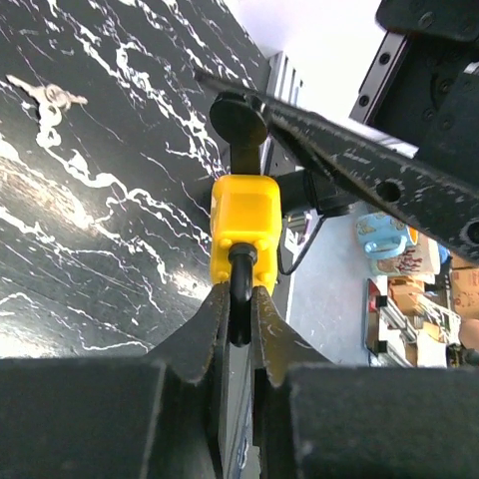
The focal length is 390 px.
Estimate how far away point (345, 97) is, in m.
0.813
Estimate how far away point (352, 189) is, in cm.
15.8
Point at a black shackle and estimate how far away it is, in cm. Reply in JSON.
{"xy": [240, 274], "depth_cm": 13.2}
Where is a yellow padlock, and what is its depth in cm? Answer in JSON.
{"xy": [244, 215], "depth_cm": 14.6}
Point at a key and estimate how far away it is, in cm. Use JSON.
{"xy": [238, 118], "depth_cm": 14.2}
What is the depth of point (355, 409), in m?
0.036
